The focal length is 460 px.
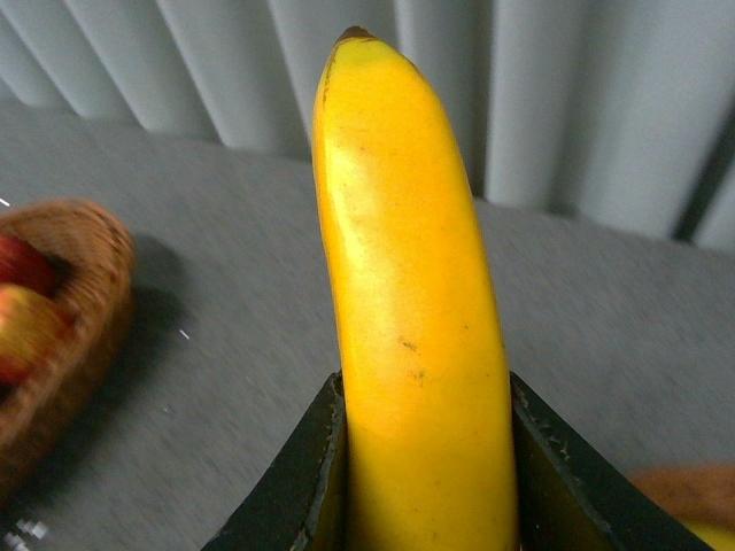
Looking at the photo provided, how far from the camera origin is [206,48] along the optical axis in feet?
1.507

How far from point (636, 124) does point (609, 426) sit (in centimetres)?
21.9

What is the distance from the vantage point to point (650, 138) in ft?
1.097

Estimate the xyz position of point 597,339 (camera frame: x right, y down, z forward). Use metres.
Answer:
(0.165, 0.042, 0.326)

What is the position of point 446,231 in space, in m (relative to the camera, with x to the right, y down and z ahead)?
(0.014, -0.009, 0.085)

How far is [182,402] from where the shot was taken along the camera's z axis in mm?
353

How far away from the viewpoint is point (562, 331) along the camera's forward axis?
0.337 meters

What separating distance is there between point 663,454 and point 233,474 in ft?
0.882

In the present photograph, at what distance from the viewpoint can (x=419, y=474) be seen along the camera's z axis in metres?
0.073

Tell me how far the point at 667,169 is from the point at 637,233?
0.212ft

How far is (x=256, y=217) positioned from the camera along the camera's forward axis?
1.633 ft

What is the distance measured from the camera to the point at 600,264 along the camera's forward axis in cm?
37.3

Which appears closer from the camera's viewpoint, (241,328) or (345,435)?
(345,435)

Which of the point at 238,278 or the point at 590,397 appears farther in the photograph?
the point at 238,278

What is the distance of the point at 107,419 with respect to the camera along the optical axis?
35.5 centimetres

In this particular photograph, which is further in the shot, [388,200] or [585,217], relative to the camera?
[585,217]

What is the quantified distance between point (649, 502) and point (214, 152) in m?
0.619

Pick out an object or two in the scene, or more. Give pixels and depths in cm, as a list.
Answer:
- yellow banana (408, 321): 7.9 cm
- apple basket (56, 333): 35.9 cm
